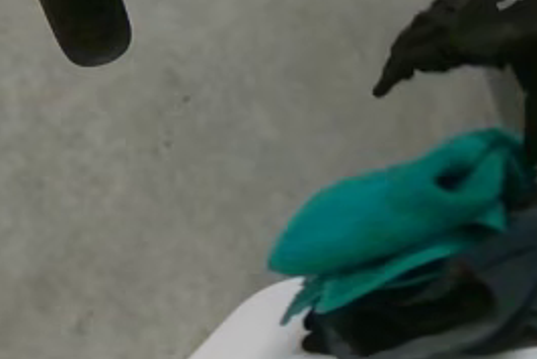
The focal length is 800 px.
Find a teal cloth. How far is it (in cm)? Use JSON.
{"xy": [388, 224], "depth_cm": 58.2}
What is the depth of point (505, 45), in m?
0.551
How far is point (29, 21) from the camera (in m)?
0.853
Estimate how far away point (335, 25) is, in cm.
129.3
